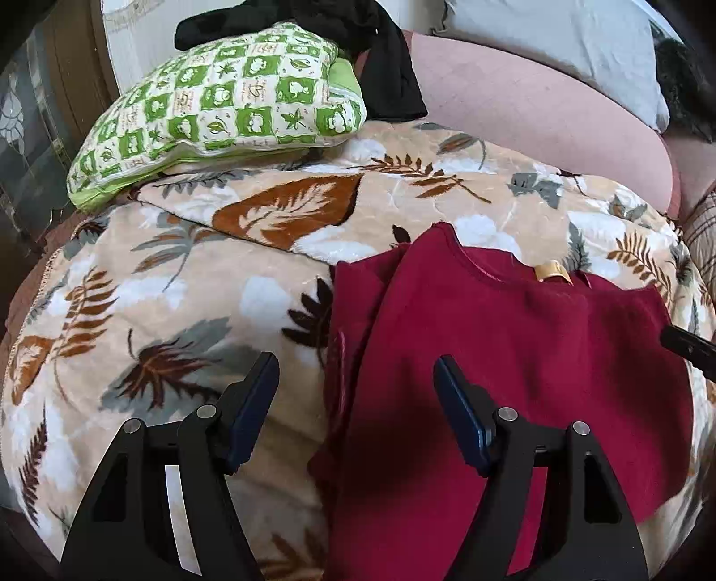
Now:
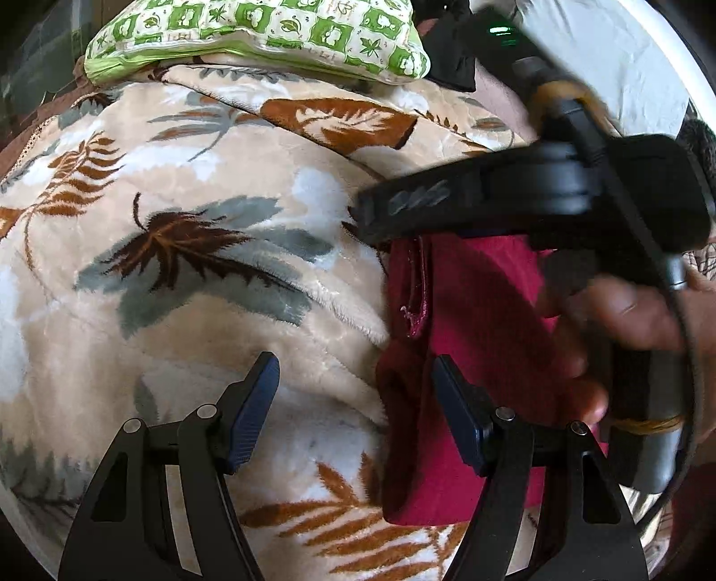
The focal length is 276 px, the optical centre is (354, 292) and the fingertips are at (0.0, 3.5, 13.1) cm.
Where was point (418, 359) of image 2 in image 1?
[335, 457]
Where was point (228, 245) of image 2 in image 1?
[192, 371]
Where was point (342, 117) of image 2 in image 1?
[286, 204]
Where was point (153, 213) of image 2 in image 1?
[141, 349]
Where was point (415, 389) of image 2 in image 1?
[335, 479]
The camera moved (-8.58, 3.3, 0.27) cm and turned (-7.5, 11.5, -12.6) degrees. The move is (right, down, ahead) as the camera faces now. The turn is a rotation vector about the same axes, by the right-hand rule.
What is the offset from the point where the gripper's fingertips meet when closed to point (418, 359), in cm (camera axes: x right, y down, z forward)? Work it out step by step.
In image 1: (335, 457)
Lens distortion: large, but it has little effect on this depth
With the camera's turn undone = (335, 457) rotated by (7.5, -11.5, 12.6) degrees = (250, 404)
Parallax in x = 250 − 418 = -168 px
Pixels from centre = 250 − 354 = -104 px
Depth = (focal length × move right − pixels from centre × move ahead) ÷ parallax = (276 × (-8.58) − (-104) × 0.27) ÷ (-168) = (-2368.08 − (-28.08)) ÷ (-168) = -2340 ÷ (-168) = 13.9 cm
Right of the camera ≈ 3.4 cm
Down from the camera ≈ 3.5 cm
From the fingertips = (right, down, depth) − fingertips = (3.4, 3.5, 13.9) − (0.0, 3.5, 13.1) = (3.4, 0.0, 0.8) cm
Between the fingers? maybe
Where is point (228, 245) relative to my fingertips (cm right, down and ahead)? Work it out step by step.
In image 1: (192, 371)
Lens distortion: too large to triangulate
Depth ≈ 13.9 cm
Right of the camera ≈ -6.9 cm
Down from the camera ≈ -2.6 cm
From the fingertips = (right, down, depth) − fingertips = (-6.9, -2.6, 13.9) − (0.0, 3.5, 13.1) = (-6.9, -6.1, 0.8) cm
Between the fingers? no
